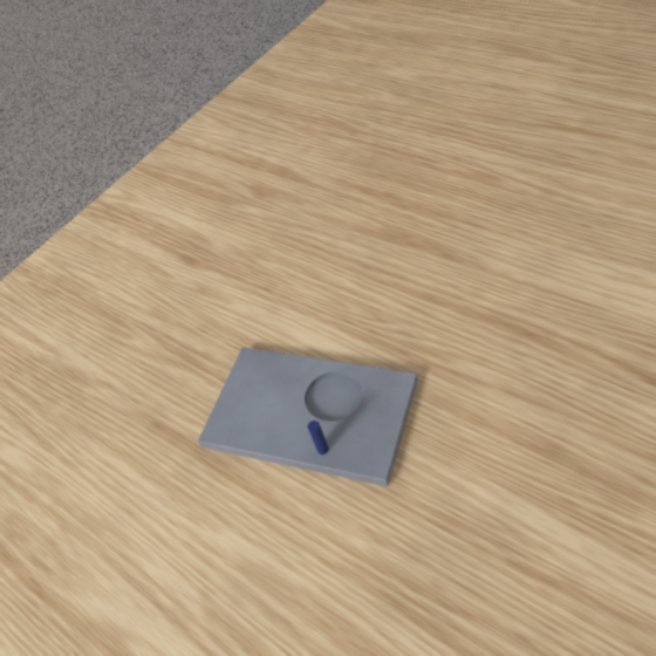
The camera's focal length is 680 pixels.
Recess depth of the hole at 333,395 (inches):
0.2
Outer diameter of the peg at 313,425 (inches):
0.3
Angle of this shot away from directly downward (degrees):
40
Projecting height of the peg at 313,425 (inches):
1.1
